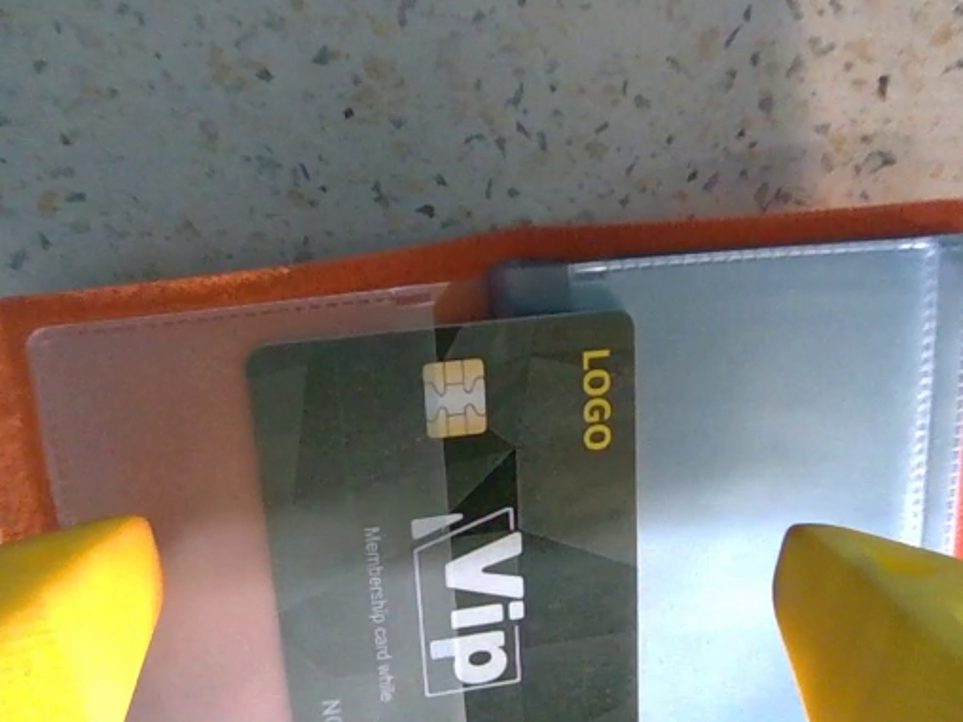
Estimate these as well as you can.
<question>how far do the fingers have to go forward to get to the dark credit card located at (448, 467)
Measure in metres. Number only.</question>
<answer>0.013</answer>
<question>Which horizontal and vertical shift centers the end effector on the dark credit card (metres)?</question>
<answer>left 0.002, up 0.005</answer>
